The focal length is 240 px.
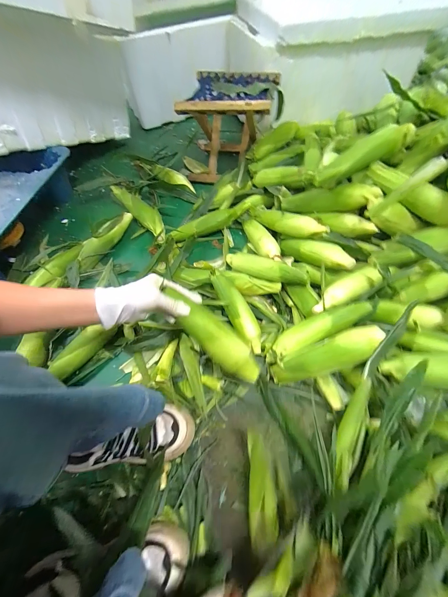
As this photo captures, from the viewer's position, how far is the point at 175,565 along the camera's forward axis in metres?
0.361

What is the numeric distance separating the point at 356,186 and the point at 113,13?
2.441 ft

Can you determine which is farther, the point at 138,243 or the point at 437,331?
the point at 138,243

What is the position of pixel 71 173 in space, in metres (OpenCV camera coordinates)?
(-0.609, -0.501, 0.968)

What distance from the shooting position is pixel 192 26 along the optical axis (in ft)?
2.999

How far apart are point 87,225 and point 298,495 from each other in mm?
941

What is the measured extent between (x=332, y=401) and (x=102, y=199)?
977mm

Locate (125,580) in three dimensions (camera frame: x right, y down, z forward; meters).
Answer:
(-0.099, 0.284, 0.243)

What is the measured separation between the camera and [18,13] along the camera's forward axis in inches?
22.00

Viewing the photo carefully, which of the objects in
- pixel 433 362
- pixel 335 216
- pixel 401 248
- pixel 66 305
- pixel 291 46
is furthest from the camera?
pixel 291 46

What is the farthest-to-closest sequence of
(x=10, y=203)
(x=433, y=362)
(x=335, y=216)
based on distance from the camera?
(x=10, y=203)
(x=335, y=216)
(x=433, y=362)

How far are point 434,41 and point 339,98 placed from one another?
2.891ft

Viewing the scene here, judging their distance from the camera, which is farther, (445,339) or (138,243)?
(138,243)

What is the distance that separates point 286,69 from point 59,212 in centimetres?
93.5

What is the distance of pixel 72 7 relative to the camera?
0.601 meters

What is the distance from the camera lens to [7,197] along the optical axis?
2.248 feet

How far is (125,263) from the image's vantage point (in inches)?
27.65

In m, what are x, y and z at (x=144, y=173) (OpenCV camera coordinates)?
(-0.296, -0.467, 0.906)

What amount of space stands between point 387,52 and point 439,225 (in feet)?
2.755

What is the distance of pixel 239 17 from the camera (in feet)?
2.788

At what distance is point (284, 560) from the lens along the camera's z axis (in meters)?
0.294

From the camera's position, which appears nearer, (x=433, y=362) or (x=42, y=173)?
(x=433, y=362)

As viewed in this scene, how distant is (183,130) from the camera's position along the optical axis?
1033 millimetres
